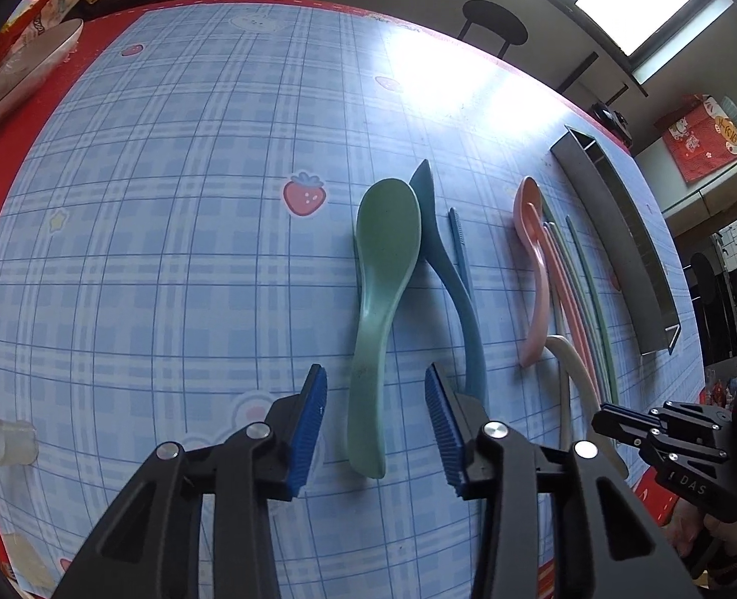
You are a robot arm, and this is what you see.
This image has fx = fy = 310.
A string stretched from the dark blue spoon at x=457, y=297 to the pale green plastic spoon at x=385, y=257 would measure 4.4 centimeters.
The depth of the surface at x=362, y=548 is 11.5 centimeters.
As the crow flies, the blue checked tabletop at x=152, y=252 to the surface at x=290, y=213 is 7.8 centimeters.
The blue checked tabletop at x=152, y=252 sits 12.7 centimeters from the camera.
